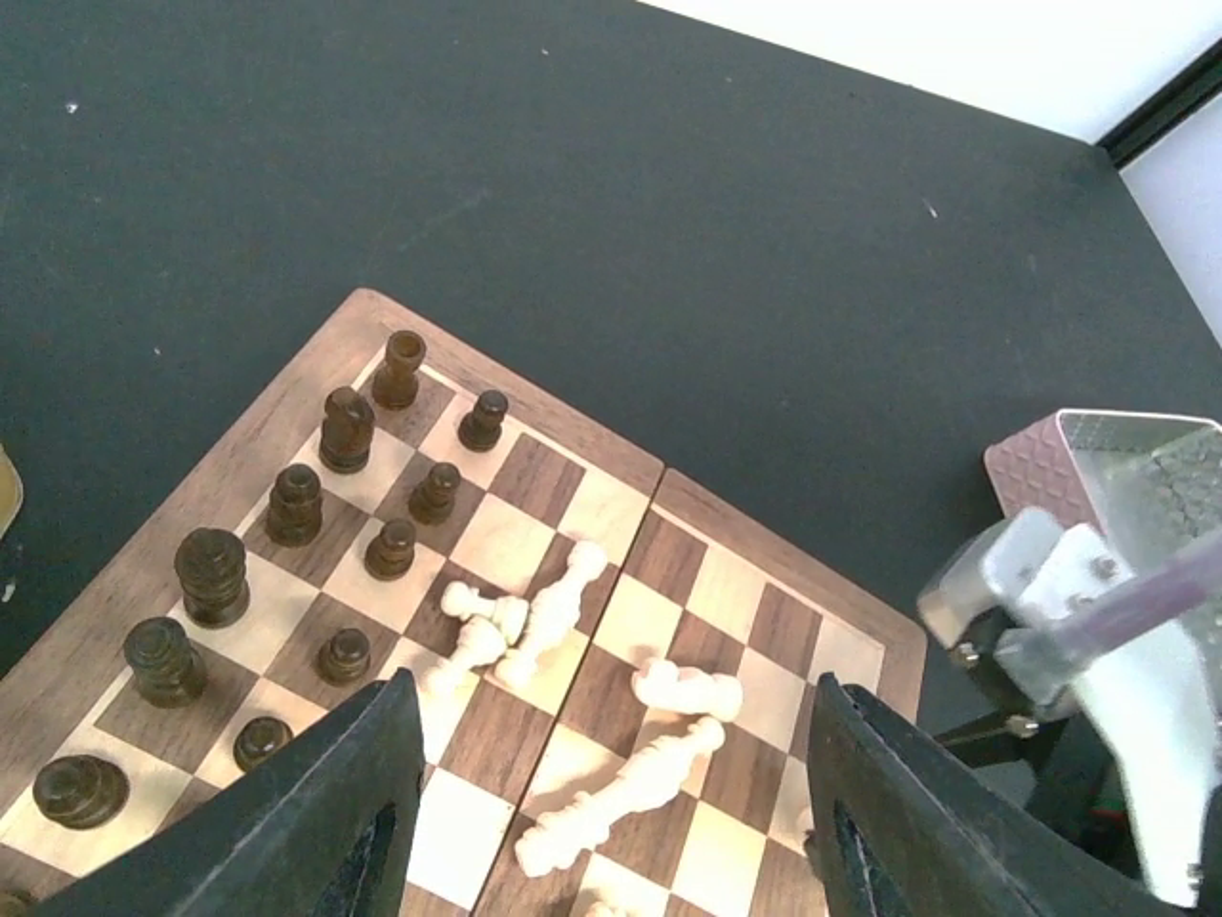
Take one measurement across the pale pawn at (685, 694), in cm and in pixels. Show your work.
True size ~ 1.6 cm
Edge pixels: (681, 714), (692, 667)
Size in pixels = sqrt((692 - 681)**2 + (714 - 667)**2) = 48 px
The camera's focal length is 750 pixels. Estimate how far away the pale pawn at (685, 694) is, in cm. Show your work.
Distance from the camera = focal length * true size / size in pixels = 750 * 1.6 / 48 = 25.0 cm
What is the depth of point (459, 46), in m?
0.416
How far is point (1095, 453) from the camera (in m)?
0.490
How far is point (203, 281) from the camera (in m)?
0.294
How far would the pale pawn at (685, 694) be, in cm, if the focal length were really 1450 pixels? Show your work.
Distance from the camera = focal length * true size / size in pixels = 1450 * 1.6 / 48 = 48.3 cm
